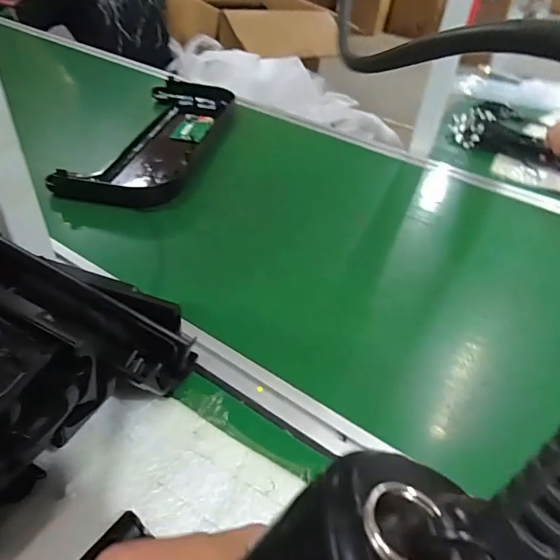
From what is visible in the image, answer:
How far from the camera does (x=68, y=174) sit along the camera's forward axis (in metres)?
0.730

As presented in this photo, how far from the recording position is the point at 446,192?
834 mm

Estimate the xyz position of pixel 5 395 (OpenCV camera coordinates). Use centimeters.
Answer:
(-18.8, 7.9, 31.3)

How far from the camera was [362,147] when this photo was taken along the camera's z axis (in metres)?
0.923

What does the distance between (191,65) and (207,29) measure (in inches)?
16.24

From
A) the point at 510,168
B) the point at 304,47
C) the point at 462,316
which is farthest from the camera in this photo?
the point at 304,47

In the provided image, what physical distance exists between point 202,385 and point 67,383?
16.9 cm

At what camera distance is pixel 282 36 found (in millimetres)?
1955

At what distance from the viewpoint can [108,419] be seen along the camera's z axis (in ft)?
1.428

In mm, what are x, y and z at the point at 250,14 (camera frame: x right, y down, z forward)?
(-120, -1069, 1838)

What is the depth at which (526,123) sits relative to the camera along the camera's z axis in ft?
3.796

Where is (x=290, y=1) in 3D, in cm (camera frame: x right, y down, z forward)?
(4.6, -122.1, 199.8)

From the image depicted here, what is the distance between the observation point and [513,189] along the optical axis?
0.846m

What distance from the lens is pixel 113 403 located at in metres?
0.446

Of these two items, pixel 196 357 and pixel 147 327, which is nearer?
pixel 147 327

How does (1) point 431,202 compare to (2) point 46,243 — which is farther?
(1) point 431,202

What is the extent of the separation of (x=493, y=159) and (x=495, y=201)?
193mm

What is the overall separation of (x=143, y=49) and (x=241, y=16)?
426 millimetres

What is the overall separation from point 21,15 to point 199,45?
604 millimetres

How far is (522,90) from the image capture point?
1367 millimetres

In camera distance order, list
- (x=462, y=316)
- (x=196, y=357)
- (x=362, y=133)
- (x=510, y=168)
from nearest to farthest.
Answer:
(x=196, y=357) → (x=462, y=316) → (x=510, y=168) → (x=362, y=133)

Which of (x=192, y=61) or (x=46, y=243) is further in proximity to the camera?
(x=192, y=61)

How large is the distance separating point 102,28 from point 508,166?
4.696 ft
